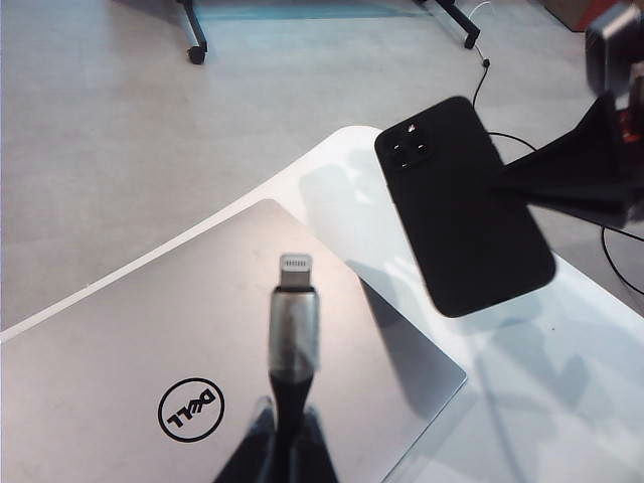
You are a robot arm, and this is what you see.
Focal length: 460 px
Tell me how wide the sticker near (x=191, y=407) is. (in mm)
My estimate is 40 mm.
